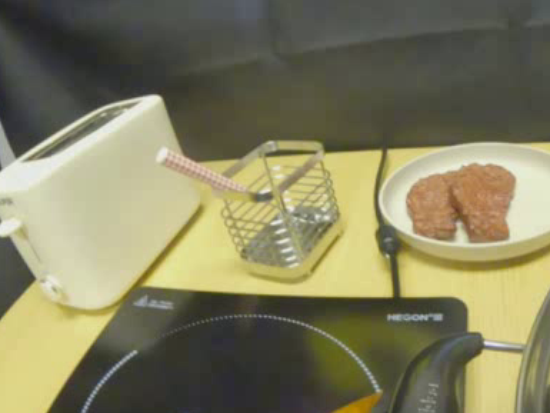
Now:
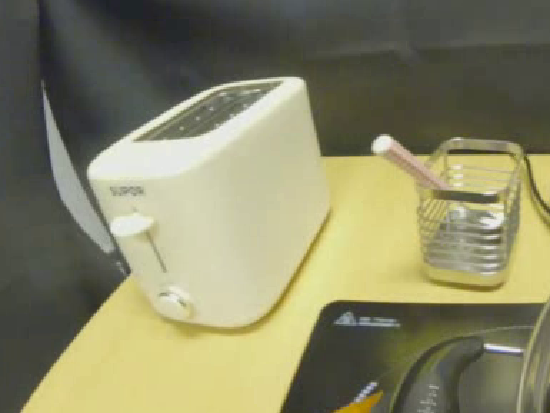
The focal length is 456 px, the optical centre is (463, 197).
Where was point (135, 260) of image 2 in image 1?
[25, 255]
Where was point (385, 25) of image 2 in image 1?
[250, 35]
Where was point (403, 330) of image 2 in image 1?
[177, 313]
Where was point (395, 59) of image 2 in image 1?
[263, 66]
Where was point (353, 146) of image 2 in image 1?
[242, 148]
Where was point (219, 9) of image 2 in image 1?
[120, 33]
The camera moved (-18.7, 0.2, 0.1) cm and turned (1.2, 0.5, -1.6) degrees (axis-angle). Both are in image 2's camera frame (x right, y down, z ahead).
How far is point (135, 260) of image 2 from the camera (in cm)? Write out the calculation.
In image 1: (25, 255)
Lens distortion: too large to triangulate
Depth ≈ 29.4 cm
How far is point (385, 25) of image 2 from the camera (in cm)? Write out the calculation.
In image 1: (250, 35)
Lens distortion: too large to triangulate
Depth ≈ 53.7 cm
